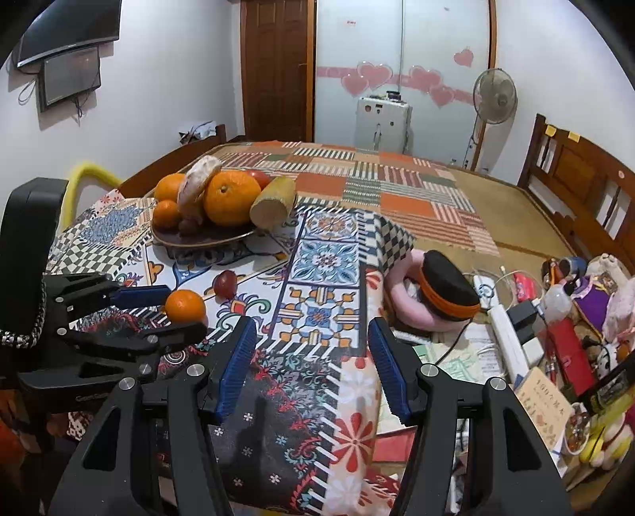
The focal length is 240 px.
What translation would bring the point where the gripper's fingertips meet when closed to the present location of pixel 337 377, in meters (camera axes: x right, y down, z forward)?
(0.018, 0.040, 0.024)

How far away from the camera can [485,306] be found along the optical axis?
1.323 ft

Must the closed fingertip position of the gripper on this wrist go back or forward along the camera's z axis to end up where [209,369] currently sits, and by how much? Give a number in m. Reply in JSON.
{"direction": "back", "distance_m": 0.057}

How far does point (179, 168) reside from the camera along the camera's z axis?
0.99 m

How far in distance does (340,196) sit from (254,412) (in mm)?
707

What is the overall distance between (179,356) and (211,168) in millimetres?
194

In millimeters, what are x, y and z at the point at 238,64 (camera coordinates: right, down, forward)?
(-807, -2248, 2005)

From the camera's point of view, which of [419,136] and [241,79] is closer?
[419,136]

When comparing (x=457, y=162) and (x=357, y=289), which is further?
(x=457, y=162)

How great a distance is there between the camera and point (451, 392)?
2.38 inches

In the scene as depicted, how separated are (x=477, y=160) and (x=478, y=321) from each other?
1.77m

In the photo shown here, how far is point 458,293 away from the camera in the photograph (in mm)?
312

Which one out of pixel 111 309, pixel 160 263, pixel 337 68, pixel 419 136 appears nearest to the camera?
pixel 111 309

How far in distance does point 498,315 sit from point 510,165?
155.8cm

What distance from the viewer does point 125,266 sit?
0.775 ft

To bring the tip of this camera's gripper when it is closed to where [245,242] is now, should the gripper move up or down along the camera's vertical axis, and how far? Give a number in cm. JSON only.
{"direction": "up", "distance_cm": 6.0}

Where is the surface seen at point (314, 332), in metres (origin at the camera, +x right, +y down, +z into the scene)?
(0.004, 0.053, 0.183)

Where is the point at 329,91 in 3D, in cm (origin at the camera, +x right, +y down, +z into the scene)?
(16.0, -142.5, 166.2)

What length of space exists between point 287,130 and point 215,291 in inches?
108.09

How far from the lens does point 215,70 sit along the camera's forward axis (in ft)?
5.82

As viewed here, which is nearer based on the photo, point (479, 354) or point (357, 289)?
point (357, 289)

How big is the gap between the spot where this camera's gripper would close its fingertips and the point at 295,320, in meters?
0.06

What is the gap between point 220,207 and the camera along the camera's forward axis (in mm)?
237

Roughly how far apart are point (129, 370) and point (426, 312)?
39.7cm

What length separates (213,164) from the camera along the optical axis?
0.808 ft

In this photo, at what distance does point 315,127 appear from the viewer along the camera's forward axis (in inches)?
74.66

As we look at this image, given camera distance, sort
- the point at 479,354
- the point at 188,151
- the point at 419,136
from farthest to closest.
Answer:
the point at 419,136 → the point at 188,151 → the point at 479,354
